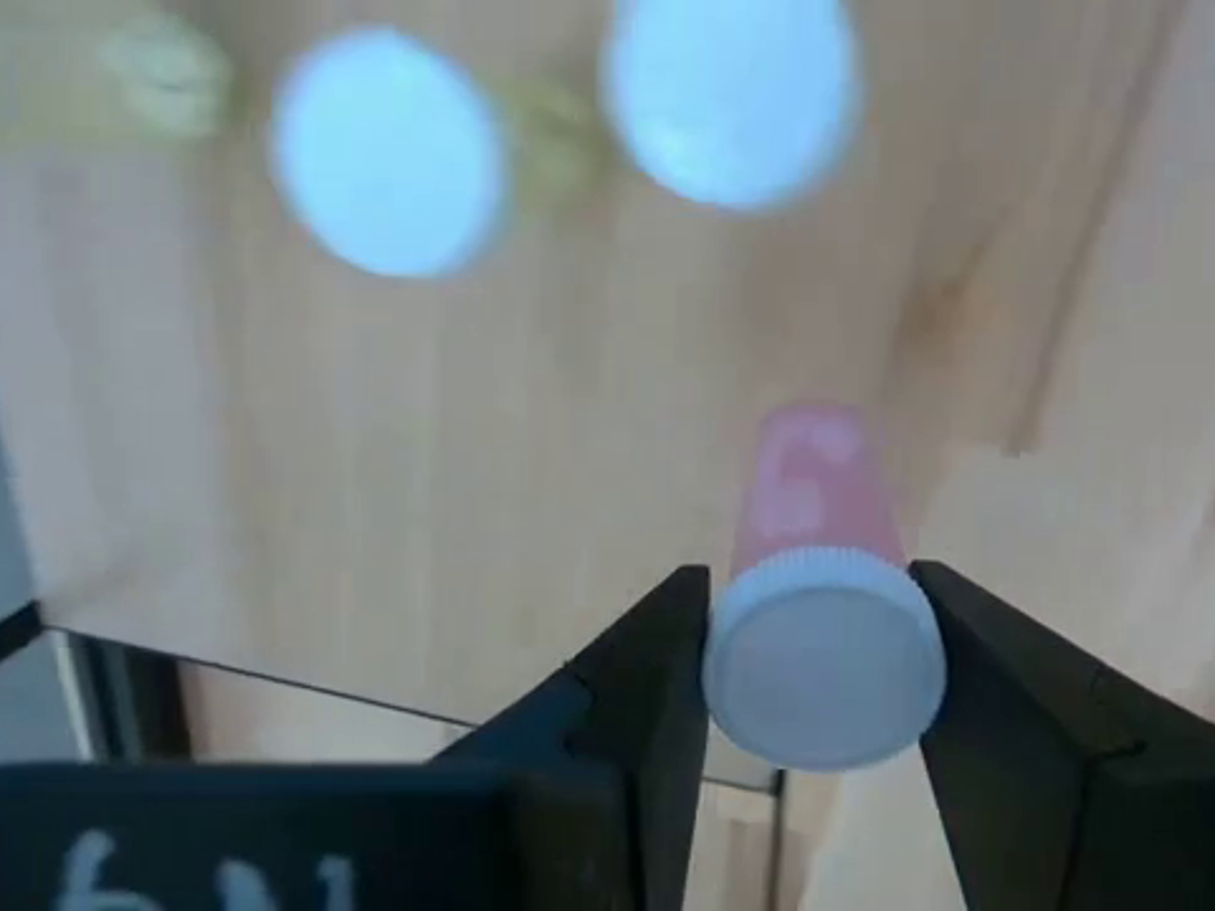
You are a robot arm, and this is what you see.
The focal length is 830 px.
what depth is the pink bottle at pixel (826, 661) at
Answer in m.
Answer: About 0.086 m.
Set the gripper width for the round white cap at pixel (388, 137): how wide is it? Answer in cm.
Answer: Somewhere near 2.8 cm.
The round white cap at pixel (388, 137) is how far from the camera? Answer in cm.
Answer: 9.4 cm or so.
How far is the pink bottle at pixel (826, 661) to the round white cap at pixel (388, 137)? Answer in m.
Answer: Roughly 0.077 m.
